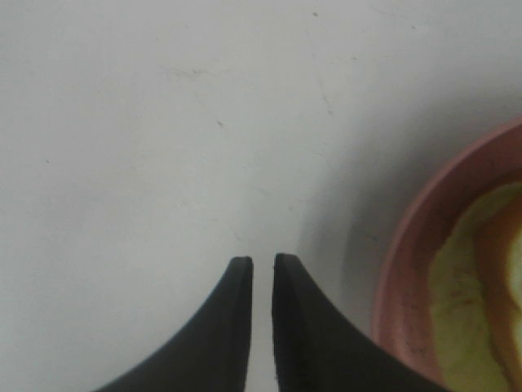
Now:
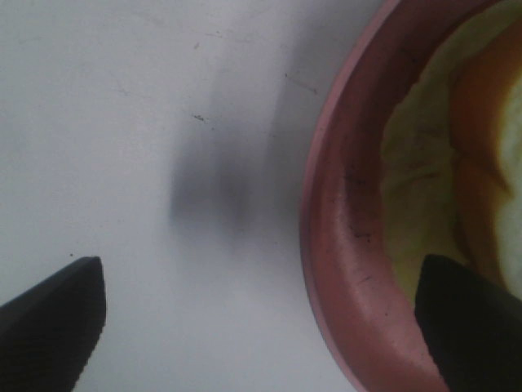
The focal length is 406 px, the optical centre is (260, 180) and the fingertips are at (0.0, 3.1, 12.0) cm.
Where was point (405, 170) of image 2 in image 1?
[447, 298]
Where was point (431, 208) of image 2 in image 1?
[469, 327]
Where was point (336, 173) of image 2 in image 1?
[395, 300]
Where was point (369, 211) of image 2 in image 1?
[422, 330]
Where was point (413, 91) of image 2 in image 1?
[448, 241]
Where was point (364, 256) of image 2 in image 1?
[420, 368]
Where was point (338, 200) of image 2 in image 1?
[397, 320]
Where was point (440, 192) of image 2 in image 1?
[475, 314]
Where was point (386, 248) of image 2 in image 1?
[437, 360]
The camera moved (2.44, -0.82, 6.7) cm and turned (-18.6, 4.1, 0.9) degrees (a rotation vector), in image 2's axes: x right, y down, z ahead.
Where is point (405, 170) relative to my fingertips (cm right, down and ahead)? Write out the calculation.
Match in image 1: (447, 298)
Lens distortion: small, but the shift is too small to rely on once the turn is undone
Depth by eye: about 13.8 cm
Right of the camera = (x - centre x) * depth / focal length = (405 - 260) * 13.8 / 406 = 4.9 cm
Down from the camera = (y - centre y) * depth / focal length = (170 - 180) * 13.8 / 406 = -0.3 cm
From the fingertips = (right, down, depth) - fingertips = (4.9, -0.3, 13.8) - (0.0, 3.1, 12.0) = (4.9, -3.4, 1.8) cm
Would the fingertips close on that exact spot? no
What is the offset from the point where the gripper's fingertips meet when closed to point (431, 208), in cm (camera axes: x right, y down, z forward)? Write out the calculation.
Match in image 1: (469, 327)
Lens distortion: small, but the shift is too small to rely on once the turn is undone
Depth by eye: about 13.6 cm
Right of the camera = (x - centre x) * depth / focal length = (431 - 260) * 13.6 / 406 = 5.7 cm
Down from the camera = (y - centre y) * depth / focal length = (208 - 180) * 13.6 / 406 = 0.9 cm
From the fingertips = (right, down, depth) - fingertips = (5.7, 0.9, 13.6) - (0.0, 3.1, 12.0) = (5.7, -2.2, 1.6) cm
Would the fingertips close on that exact spot? no
